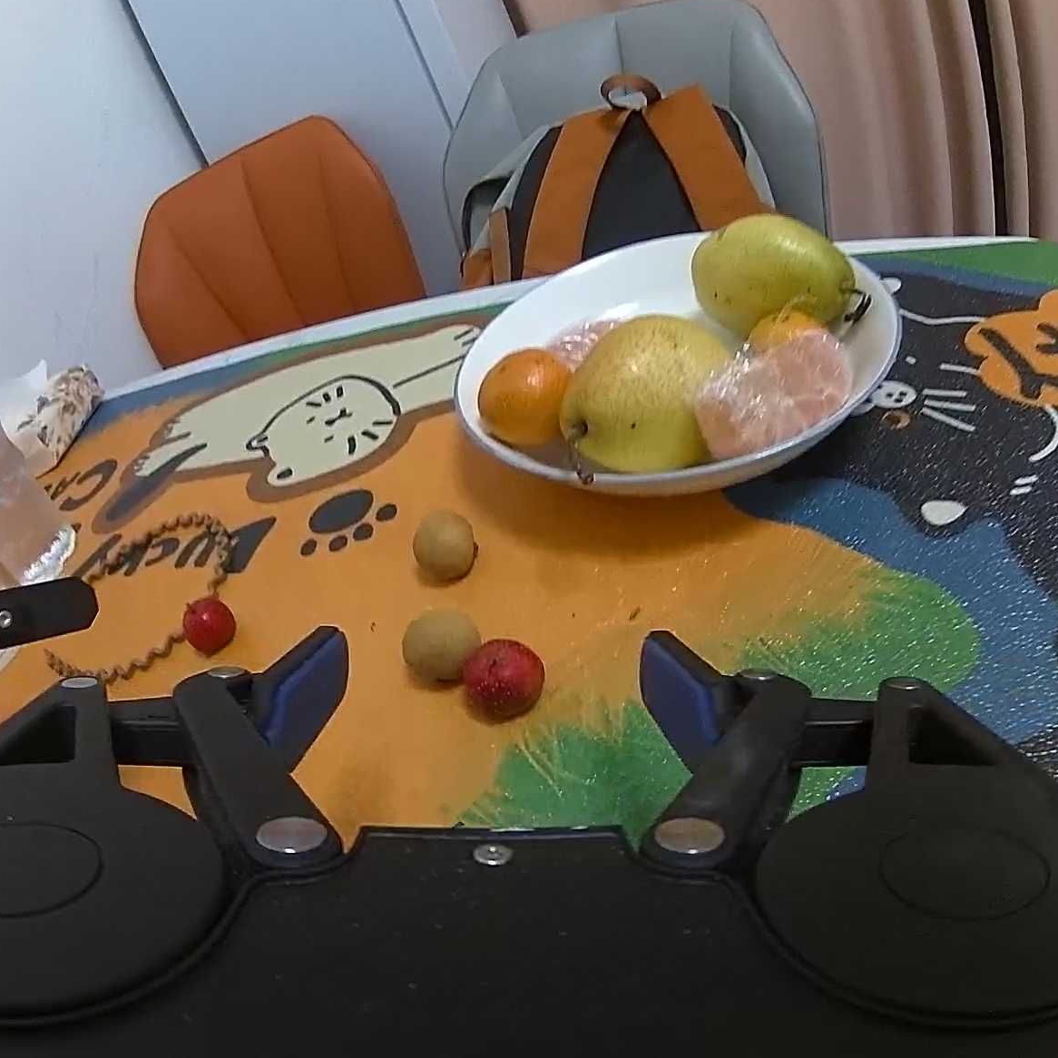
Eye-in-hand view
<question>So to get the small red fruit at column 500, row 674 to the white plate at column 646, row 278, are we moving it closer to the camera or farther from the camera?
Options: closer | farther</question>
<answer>farther</answer>
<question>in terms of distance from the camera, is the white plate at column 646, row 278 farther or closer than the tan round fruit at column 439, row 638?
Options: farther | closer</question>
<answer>farther</answer>
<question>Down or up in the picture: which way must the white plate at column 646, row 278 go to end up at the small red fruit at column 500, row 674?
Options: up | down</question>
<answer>down</answer>
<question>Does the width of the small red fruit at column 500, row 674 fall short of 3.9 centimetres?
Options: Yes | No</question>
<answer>Yes</answer>
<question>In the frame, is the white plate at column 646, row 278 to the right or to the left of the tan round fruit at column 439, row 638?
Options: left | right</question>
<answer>right</answer>
